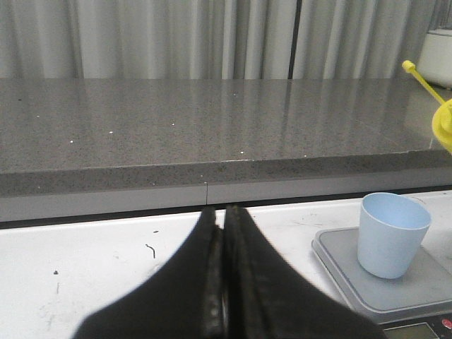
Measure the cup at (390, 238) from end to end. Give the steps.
Physical size: about 10.2 cm
Edges: (383, 277), (399, 195)
Size in pixels = sqrt((399 - 383)^2 + (277 - 195)^2) = 84 px
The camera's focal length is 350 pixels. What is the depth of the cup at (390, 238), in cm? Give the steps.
Distance from the camera = focal length * physical size / size in pixels = 350 * 10.2 / 84 = 42.5 cm
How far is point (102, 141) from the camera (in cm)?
62.8
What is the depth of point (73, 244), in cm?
51.4
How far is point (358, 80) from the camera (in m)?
1.218
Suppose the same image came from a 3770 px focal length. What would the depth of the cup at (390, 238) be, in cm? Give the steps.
Distance from the camera = focal length * physical size / size in pixels = 3770 * 10.2 / 84 = 457.8 cm
